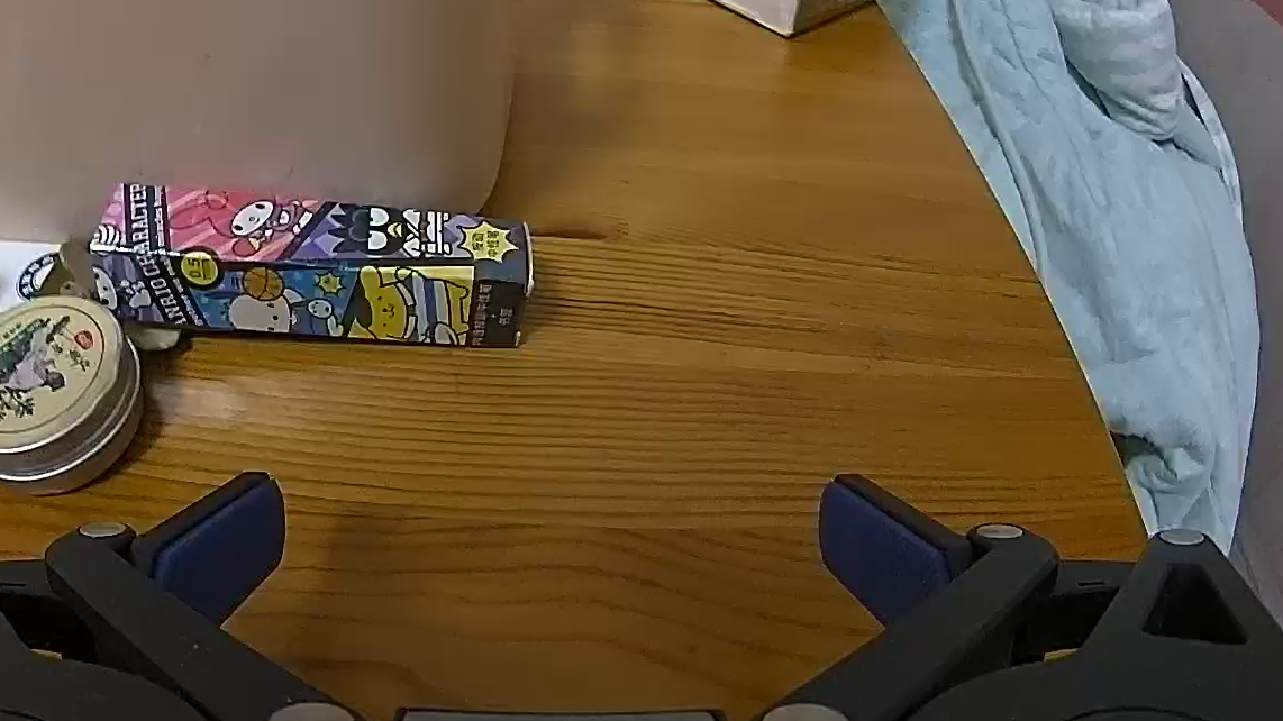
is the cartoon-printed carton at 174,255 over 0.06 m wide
No
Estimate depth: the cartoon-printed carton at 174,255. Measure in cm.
The depth is 19.1 cm.
